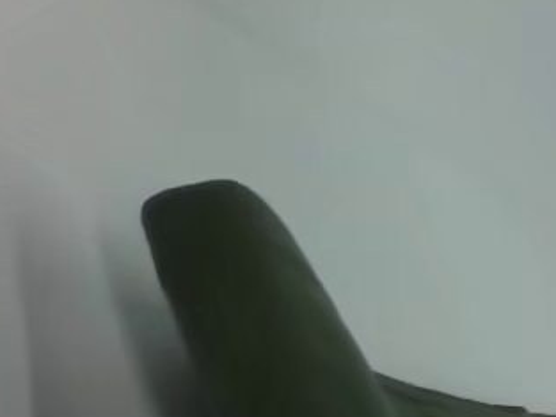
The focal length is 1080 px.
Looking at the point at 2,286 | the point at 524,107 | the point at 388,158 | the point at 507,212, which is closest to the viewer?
the point at 2,286

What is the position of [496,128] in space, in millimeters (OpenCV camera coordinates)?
(119, -43, 595)

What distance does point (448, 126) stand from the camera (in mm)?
541

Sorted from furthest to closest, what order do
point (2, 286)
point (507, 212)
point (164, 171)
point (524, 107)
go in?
point (524, 107) → point (507, 212) → point (164, 171) → point (2, 286)

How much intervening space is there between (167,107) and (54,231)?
86mm

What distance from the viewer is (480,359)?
0.43 metres

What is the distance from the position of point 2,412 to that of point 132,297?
62 mm

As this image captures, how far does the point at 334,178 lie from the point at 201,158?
8.1 cm

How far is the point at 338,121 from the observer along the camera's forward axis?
0.45 metres

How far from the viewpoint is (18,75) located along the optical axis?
0.30 m

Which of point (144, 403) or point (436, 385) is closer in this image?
point (144, 403)

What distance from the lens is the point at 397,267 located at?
0.42 m

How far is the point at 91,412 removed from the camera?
0.25m

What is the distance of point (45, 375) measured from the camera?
245 millimetres

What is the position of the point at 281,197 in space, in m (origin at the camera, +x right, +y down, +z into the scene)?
(0.001, -0.004, 0.377)

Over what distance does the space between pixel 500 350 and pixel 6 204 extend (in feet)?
0.82

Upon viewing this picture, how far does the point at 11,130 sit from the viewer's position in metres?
0.28

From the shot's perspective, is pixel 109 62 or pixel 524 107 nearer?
pixel 109 62

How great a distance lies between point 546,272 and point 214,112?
24.3 cm

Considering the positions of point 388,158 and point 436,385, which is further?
point 388,158

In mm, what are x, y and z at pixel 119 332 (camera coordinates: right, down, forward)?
(-40, 32, 273)

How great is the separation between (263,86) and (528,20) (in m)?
0.41

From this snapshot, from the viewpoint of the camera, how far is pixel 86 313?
0.27m
